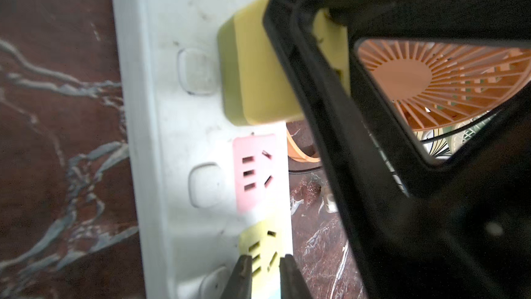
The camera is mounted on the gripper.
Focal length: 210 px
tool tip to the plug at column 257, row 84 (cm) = 7.5
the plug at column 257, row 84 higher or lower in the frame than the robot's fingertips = higher
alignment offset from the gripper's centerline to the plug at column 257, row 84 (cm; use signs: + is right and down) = [-0.3, -7.2]
